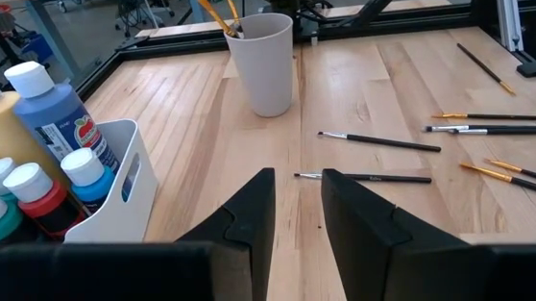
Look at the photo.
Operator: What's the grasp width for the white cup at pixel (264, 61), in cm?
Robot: About 6.8 cm
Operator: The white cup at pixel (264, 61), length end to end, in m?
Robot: About 0.130 m
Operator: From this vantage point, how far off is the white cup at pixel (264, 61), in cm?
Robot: About 36.5 cm
